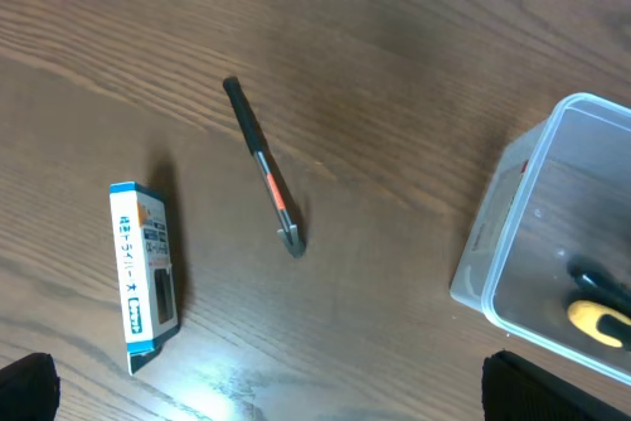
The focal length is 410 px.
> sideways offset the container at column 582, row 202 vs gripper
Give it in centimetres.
29.2 centimeters right
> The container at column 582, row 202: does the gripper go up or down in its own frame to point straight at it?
Down
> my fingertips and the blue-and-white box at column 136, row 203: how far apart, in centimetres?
About 25.7 centimeters
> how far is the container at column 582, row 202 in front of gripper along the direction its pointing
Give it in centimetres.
About 29.4 centimeters
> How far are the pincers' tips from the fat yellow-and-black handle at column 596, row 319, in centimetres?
About 37.9 centimeters
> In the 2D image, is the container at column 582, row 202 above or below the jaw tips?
Above
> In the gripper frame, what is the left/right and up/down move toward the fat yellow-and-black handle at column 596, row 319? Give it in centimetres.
27.4 centimeters right, then 15.4 centimeters down
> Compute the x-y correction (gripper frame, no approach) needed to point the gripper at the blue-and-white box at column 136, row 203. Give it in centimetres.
11.3 centimeters left, then 5.2 centimeters down
